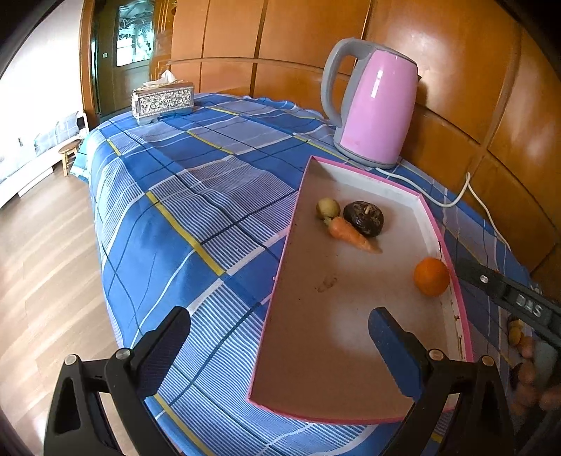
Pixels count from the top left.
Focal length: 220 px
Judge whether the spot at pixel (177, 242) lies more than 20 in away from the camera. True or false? false
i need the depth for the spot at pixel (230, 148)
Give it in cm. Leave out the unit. 34
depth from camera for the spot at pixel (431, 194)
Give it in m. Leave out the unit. 0.35
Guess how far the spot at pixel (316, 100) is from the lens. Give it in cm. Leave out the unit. 54
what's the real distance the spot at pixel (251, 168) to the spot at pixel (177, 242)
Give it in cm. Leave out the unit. 16
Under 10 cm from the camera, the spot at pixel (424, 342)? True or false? false
